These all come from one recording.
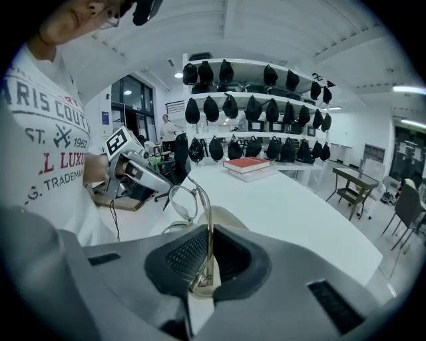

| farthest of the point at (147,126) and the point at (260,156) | The point at (147,126). |
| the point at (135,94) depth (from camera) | 336.1 centimeters. |
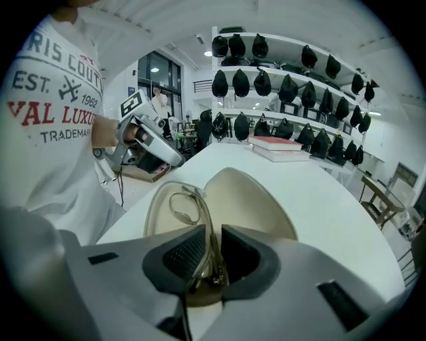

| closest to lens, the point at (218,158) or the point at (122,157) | The point at (122,157). |
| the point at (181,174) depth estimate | 29.1 centimeters. |
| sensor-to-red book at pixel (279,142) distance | 39.8 centimeters. |
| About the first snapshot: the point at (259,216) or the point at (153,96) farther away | The point at (153,96). |
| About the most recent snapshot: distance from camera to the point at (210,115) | 140.5 centimeters. |
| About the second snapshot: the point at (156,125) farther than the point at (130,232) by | 8.4 centimeters. |
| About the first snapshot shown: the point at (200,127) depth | 102.2 centimeters. |
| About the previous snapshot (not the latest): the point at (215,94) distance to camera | 84.8 centimeters. |
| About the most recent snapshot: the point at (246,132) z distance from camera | 89.1 centimeters. |
